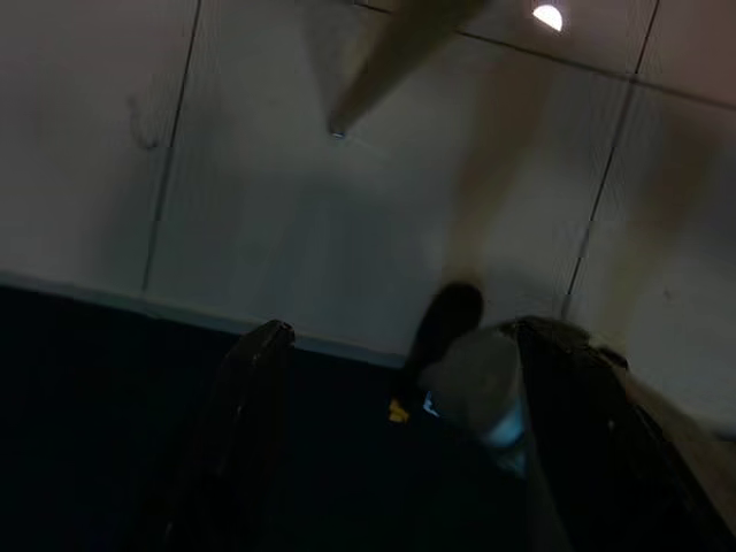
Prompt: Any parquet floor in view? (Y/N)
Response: N

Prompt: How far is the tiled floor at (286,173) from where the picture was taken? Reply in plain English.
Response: The camera is 59.3cm from the tiled floor at (286,173).

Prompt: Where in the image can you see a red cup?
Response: I can't answer that: there isn't a red cup in the photo.

